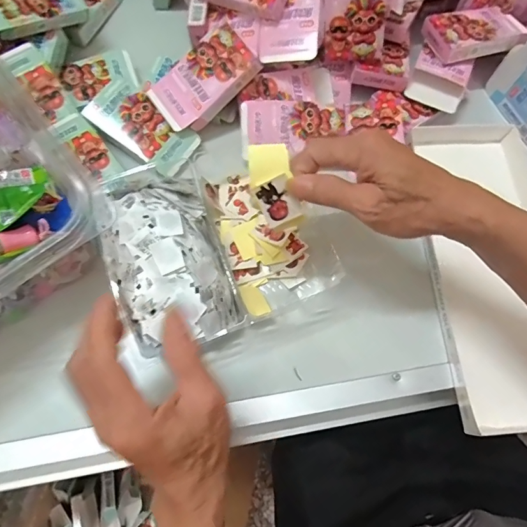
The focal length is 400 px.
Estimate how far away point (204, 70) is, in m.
0.441
